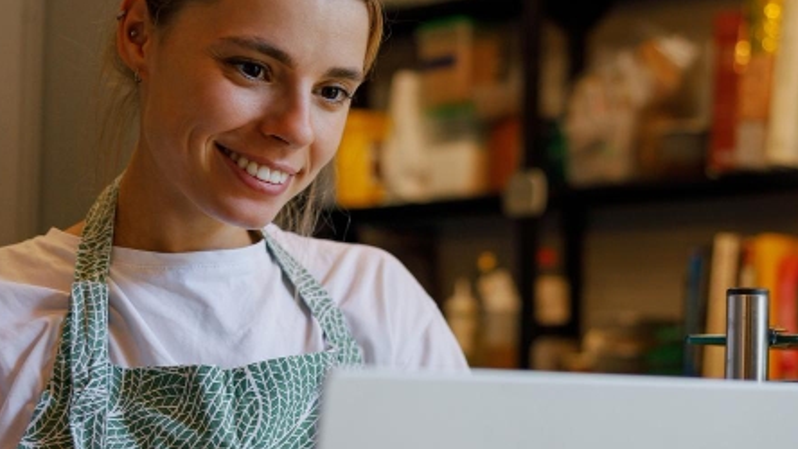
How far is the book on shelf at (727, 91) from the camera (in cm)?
330.3
